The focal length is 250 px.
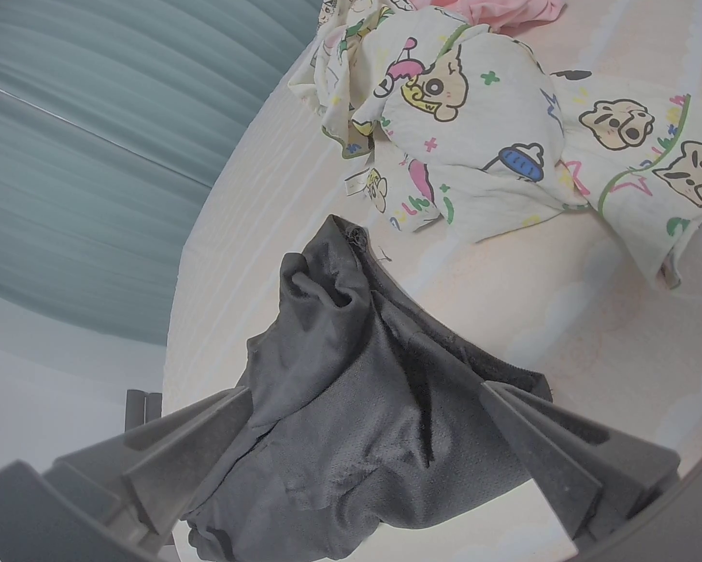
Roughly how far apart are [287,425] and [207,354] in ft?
1.047

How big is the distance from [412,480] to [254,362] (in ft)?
0.579

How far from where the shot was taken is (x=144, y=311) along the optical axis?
1.742 m

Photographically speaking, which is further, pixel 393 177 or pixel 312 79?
pixel 312 79

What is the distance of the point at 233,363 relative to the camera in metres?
0.328

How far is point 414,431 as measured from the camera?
4.61 inches

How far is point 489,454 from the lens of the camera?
0.093 m

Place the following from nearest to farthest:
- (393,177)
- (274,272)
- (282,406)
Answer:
1. (393,177)
2. (282,406)
3. (274,272)

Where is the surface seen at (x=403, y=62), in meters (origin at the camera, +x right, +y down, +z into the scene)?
(0.029, -0.122, 0.109)

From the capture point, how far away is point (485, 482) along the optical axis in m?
0.087

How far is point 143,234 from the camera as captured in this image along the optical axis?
4.460 feet

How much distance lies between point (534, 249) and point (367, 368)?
11.7cm

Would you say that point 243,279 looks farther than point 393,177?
Yes

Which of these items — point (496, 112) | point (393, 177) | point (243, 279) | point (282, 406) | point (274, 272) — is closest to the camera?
point (496, 112)

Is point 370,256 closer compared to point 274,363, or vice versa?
point 370,256

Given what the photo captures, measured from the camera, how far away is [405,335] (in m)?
0.140

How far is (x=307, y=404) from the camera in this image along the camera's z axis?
0.176m

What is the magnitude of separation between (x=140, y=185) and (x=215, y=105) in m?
0.647

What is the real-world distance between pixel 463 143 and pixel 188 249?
1274 mm

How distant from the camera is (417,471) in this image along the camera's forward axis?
10.9 centimetres

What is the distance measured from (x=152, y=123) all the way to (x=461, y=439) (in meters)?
1.694

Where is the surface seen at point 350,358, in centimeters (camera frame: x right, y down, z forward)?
(0.0, 5.0, 15.9)

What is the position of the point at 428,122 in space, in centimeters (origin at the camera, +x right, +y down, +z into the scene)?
(4.0, -8.2, 11.2)
